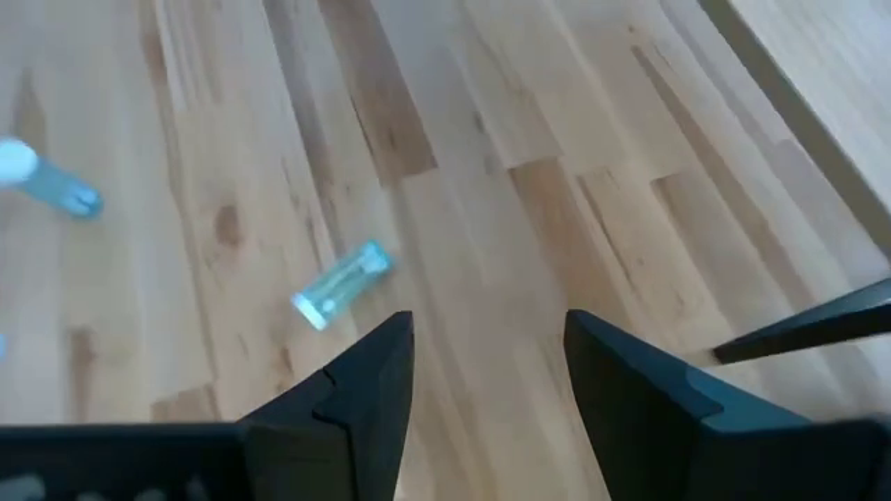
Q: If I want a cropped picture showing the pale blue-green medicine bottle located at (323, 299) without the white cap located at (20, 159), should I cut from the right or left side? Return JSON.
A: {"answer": "left"}
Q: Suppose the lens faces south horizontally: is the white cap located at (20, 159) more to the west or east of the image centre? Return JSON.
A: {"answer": "east"}
